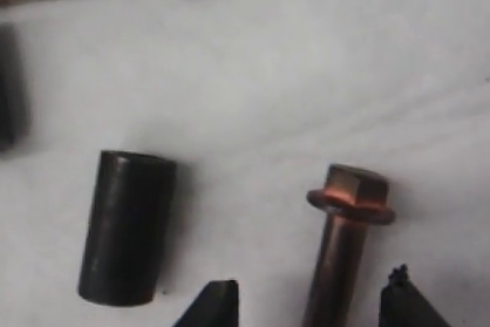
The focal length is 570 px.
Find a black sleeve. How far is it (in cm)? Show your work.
Pixel: (128, 226)
Edge pixels: (114, 306), (141, 153)
Span in pixels = √((141 − 114)² + (306 − 153)²) = 155 px
True span ≈ 3.5 cm
Distance = focal length × true span ÷ span in pixels = 570 × 3.5 ÷ 155 = 12.9 cm
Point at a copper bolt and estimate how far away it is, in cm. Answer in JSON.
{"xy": [332, 286], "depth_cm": 12.9}
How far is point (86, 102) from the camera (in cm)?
15.2
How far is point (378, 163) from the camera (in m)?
0.14
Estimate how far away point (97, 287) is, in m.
0.13
